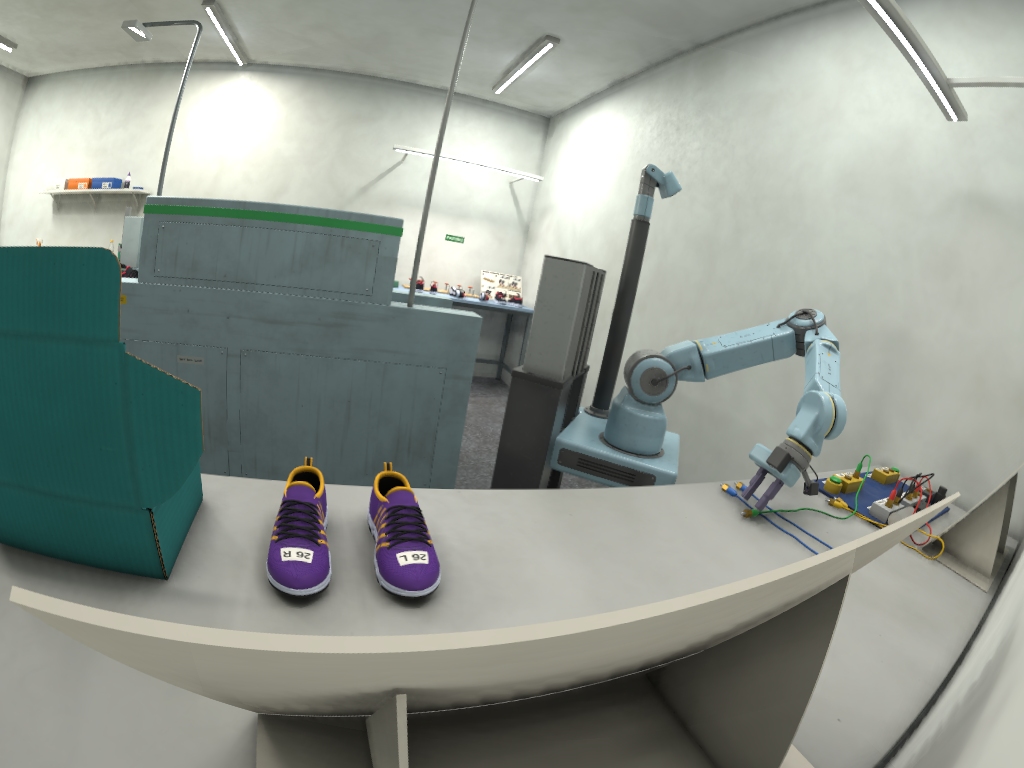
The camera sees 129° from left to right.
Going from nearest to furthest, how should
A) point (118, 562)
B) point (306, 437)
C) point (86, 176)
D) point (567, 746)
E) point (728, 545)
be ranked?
1. point (567, 746)
2. point (118, 562)
3. point (728, 545)
4. point (306, 437)
5. point (86, 176)

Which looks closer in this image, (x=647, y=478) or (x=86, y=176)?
(x=647, y=478)

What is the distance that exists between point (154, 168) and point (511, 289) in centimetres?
376.5

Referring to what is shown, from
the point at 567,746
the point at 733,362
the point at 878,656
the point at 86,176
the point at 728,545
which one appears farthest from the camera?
the point at 86,176

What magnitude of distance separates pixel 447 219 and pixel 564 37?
6.921 ft

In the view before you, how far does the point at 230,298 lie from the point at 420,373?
32.51 inches

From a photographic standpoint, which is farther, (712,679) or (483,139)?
(483,139)

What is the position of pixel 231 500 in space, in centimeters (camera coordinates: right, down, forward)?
(-35.6, 14.8, 49.0)

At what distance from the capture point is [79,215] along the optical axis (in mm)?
2788

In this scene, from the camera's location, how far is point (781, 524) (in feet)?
2.31

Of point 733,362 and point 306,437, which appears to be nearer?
point 733,362

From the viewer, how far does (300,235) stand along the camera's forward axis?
1.51m

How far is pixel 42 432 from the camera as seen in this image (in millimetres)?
249

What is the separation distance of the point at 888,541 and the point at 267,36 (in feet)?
13.95

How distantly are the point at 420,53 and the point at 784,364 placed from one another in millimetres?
3396

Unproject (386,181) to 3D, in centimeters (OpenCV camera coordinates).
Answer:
(-116.1, -187.3, 382.6)

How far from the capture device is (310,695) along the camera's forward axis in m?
0.12

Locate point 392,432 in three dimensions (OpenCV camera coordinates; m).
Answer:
(-0.501, 0.203, 1.860)

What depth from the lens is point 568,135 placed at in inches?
145.99

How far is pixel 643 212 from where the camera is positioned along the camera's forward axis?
3.675 feet

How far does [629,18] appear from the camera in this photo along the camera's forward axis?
198.5 cm

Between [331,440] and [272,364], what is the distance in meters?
0.40

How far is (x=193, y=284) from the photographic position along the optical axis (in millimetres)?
1411
